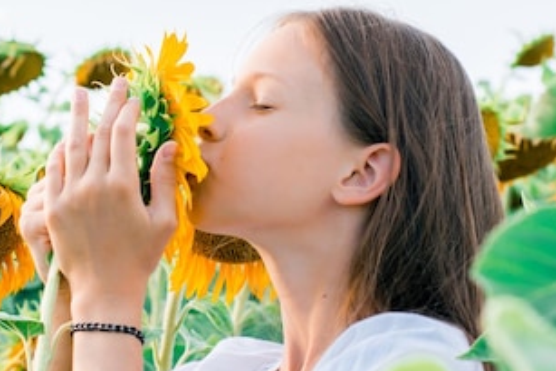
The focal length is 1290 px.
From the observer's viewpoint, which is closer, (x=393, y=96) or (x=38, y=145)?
(x=393, y=96)

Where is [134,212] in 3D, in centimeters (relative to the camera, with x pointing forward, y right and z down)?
(136, -15, 3)

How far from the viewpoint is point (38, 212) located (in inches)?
58.3

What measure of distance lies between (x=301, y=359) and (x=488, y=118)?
1.19m

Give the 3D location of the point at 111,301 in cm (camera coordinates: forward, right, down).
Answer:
(137, -18, 12)

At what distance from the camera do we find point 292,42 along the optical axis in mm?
1630

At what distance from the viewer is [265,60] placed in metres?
1.59

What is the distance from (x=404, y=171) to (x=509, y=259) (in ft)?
3.77

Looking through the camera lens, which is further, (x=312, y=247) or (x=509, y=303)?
(x=312, y=247)

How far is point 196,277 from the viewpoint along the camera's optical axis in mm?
1850

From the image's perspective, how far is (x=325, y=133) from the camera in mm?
1566

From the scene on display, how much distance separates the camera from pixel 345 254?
1.60m

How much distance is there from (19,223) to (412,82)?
554 millimetres

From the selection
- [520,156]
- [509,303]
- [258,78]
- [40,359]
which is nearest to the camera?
[509,303]

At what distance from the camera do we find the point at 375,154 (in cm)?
163

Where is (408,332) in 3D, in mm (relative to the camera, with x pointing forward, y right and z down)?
(1491, 149, 167)

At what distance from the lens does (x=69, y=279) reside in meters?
1.40

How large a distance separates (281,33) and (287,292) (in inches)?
13.0

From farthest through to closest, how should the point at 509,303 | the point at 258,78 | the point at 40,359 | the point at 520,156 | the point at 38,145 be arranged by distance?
the point at 520,156 > the point at 38,145 > the point at 258,78 > the point at 40,359 > the point at 509,303

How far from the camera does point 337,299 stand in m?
1.60

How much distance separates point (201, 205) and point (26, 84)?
63.2 inches

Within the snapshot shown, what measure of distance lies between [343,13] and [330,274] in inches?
14.4
